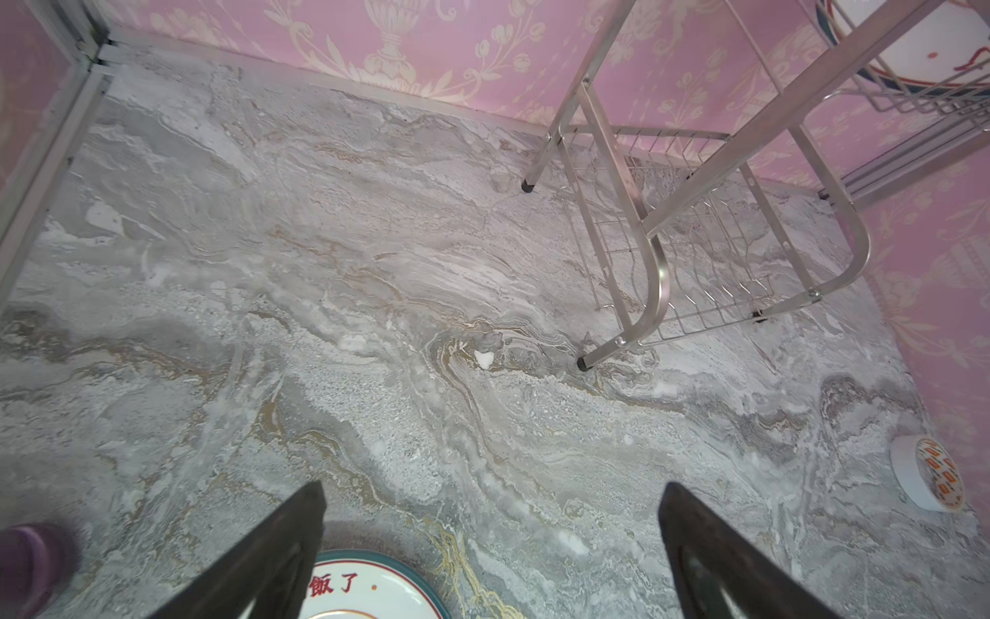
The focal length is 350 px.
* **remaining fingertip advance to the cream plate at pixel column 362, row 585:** 8 centimeters
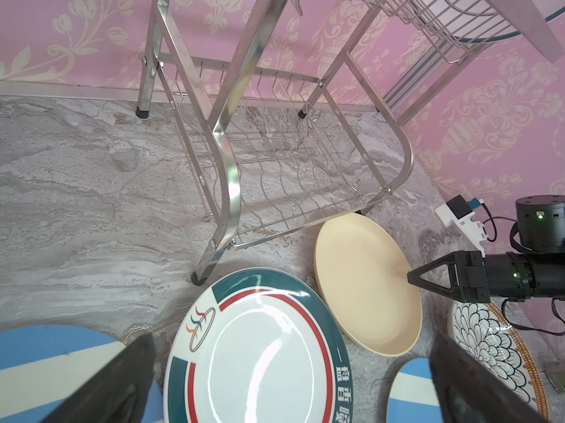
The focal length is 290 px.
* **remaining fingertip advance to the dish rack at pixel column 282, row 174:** 38 centimeters
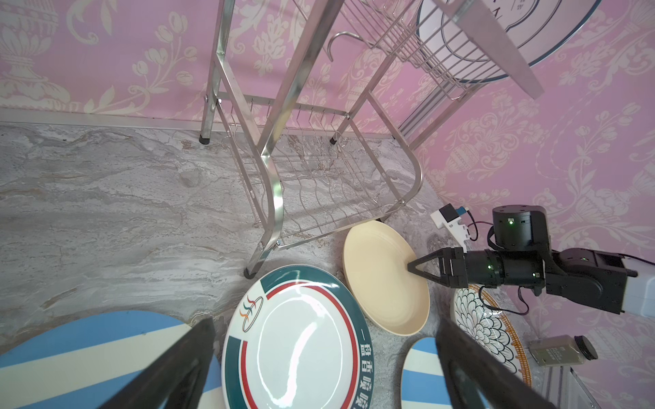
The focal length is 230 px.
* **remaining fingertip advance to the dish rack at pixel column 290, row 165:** 39 centimeters
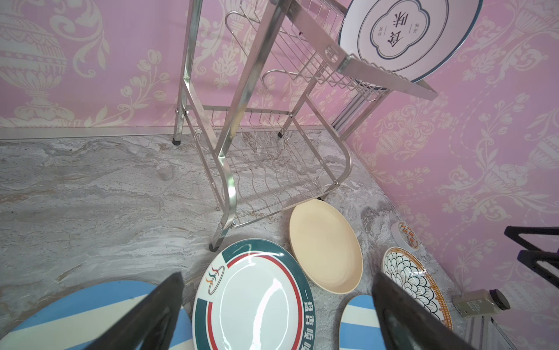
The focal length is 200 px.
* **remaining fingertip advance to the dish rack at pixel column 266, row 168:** 41 centimeters
